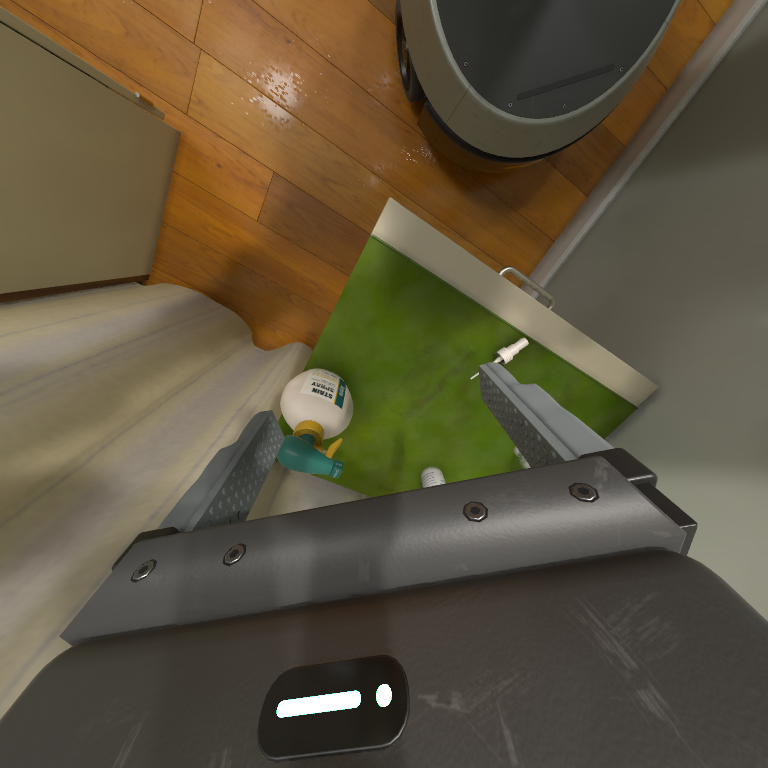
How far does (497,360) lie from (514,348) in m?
0.028

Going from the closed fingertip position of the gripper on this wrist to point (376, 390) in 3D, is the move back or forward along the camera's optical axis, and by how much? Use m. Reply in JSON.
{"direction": "forward", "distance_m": 0.287}

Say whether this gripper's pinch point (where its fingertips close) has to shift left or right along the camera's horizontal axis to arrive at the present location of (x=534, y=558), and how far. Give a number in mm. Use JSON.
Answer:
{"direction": "right", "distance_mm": 28}

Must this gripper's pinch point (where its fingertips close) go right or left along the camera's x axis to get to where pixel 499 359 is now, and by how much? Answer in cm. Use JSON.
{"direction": "right", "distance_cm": 17.2}

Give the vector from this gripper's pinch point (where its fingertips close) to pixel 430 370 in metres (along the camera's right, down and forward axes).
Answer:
(0.075, -0.031, 0.276)

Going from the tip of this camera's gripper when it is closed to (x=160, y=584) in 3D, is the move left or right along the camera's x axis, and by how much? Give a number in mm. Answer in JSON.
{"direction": "left", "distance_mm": 41}

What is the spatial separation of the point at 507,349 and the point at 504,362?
0.022m

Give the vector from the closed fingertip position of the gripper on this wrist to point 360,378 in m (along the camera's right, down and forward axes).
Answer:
(-0.032, -0.019, 0.277)

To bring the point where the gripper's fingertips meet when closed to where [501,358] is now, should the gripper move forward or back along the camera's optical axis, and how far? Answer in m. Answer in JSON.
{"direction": "forward", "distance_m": 0.257}

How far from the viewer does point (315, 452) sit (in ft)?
0.905

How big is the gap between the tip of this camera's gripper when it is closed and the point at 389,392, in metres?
0.290

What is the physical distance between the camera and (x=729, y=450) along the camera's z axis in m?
0.371

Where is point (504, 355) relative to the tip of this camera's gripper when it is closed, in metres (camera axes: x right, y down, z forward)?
(0.176, -0.051, 0.249)

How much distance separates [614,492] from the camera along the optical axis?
2.06 inches

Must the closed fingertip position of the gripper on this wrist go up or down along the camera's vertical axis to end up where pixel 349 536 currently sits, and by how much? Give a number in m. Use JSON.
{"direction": "down", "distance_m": 0.020}

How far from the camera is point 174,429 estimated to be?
54.0 centimetres

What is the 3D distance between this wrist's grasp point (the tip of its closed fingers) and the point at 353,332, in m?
0.261

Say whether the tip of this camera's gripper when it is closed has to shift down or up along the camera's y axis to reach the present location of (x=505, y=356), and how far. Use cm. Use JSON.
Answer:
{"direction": "up", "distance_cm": 5.0}

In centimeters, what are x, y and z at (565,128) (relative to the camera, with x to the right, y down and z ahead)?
(38.6, -54.3, 59.8)

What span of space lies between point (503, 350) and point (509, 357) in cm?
1.3
